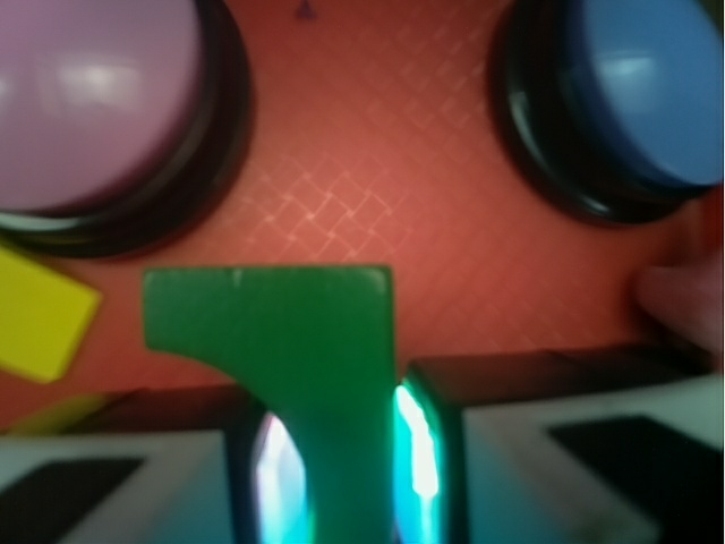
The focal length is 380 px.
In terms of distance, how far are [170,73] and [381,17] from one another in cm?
6.7

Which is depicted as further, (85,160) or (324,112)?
(324,112)

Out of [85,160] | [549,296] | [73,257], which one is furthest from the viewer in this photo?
[549,296]

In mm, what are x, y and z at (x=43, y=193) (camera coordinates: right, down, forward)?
(-57, -16, 66)

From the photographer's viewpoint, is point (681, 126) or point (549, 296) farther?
point (549, 296)

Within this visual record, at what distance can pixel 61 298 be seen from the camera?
0.302 feet

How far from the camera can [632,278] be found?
0.390ft

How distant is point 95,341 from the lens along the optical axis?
98 mm

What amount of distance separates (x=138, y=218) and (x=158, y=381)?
4.6 cm

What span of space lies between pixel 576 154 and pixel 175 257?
0.11 meters

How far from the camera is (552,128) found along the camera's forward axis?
100 millimetres

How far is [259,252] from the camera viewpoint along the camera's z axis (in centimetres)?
10.3

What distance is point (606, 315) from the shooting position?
0.386 feet

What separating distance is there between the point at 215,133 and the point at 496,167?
80 millimetres

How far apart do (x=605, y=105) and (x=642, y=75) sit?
13mm

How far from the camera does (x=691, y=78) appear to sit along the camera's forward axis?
84mm

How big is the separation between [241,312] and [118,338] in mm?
56

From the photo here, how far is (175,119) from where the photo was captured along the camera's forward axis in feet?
0.23

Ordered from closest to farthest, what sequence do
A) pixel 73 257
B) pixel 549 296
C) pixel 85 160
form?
pixel 85 160, pixel 73 257, pixel 549 296

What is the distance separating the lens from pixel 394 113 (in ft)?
0.35

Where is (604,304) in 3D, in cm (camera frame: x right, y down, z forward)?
(8.5, 0.9, 11.7)

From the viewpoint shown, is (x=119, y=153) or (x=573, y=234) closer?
(x=119, y=153)

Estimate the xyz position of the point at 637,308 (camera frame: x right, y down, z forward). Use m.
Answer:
(0.098, 0.011, 0.119)
